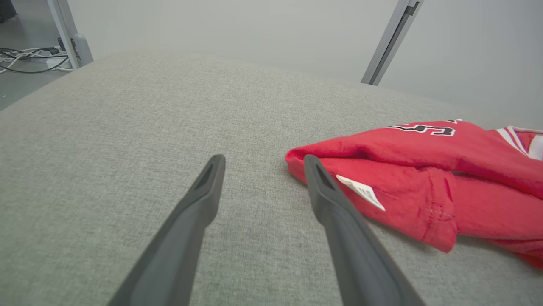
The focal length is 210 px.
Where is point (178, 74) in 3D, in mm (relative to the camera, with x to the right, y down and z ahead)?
(-135, -107, 302)

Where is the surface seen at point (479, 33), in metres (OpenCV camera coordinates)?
(0.605, -0.330, 0.570)

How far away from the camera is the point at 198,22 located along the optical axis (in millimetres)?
628

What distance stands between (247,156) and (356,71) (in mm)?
627

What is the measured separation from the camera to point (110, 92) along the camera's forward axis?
24.6 centimetres

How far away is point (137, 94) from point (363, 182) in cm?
26.2

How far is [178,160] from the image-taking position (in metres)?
0.178

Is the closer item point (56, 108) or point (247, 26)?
point (56, 108)

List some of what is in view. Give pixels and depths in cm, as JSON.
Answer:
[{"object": "garment", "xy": [420, 170], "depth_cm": 16.8}]

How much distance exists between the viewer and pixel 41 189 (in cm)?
14.4

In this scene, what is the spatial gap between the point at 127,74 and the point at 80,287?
0.885ft

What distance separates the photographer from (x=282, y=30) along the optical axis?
62.1 centimetres

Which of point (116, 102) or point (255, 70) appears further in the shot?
point (255, 70)

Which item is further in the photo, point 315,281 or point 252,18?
point 252,18

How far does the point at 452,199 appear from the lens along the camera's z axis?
14.9 cm

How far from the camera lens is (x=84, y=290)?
0.108m

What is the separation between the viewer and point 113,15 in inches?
25.21
